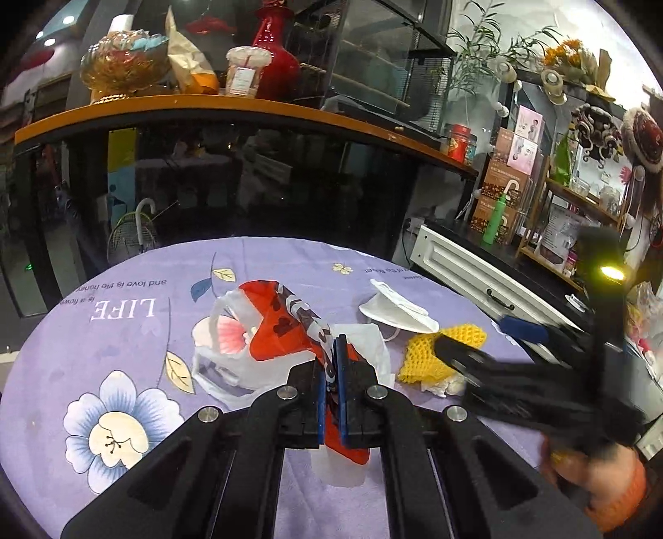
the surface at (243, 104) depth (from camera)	370 mm
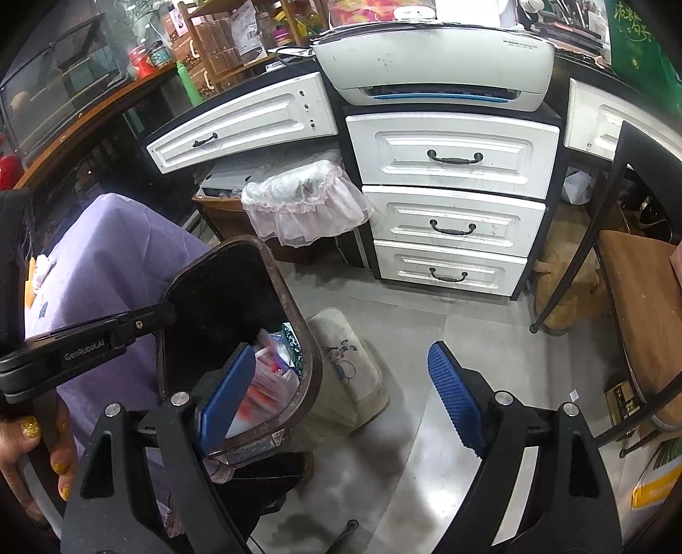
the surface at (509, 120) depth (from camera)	331 mm
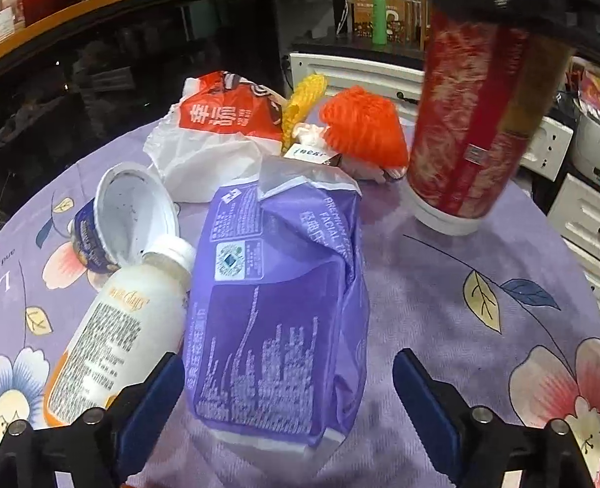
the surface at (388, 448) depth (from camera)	131 mm
